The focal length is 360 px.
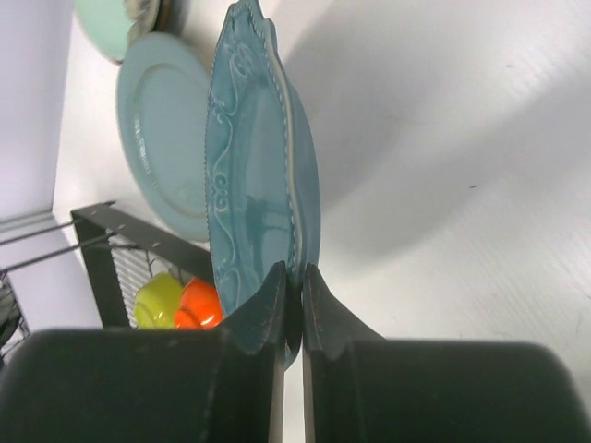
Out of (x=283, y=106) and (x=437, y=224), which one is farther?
(x=437, y=224)

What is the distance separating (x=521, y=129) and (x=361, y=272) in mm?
171

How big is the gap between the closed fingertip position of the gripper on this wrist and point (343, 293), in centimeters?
21.5

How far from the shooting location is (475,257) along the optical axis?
0.842 feet

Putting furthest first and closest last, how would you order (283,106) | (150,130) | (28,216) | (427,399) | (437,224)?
1. (28,216)
2. (150,130)
3. (437,224)
4. (283,106)
5. (427,399)

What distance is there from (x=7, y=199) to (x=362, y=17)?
3.051 feet

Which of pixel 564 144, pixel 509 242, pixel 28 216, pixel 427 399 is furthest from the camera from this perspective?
pixel 28 216

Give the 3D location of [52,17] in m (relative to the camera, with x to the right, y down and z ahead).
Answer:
(-0.367, -0.314, 0.536)

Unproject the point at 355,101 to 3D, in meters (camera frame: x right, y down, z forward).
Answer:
(0.045, -0.095, 0.276)

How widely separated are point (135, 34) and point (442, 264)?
0.39 m

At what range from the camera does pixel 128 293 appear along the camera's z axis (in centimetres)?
69.2

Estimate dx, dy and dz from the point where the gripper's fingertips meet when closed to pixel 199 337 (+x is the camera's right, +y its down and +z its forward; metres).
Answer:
(-0.008, -0.007, -0.115)

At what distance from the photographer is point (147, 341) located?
0.03 metres

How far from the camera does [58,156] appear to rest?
2.505 ft

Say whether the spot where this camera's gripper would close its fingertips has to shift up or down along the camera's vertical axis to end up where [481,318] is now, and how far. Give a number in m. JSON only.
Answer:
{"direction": "down", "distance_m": 0.052}

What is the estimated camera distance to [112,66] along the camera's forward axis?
1.606 feet

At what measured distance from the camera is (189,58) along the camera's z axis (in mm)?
321

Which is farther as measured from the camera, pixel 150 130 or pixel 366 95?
pixel 150 130

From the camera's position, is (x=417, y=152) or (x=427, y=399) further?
(x=417, y=152)

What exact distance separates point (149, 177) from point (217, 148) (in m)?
0.25

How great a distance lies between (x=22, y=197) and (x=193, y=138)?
0.73 meters

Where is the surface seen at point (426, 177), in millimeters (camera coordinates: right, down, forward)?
(94, -35, 260)

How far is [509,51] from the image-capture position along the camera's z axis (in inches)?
8.02

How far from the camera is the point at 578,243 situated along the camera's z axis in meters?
0.21

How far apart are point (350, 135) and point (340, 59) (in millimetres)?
57

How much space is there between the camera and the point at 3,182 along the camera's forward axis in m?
0.78

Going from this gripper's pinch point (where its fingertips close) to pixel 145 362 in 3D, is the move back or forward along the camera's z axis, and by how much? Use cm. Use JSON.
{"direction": "back", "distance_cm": 11.7}
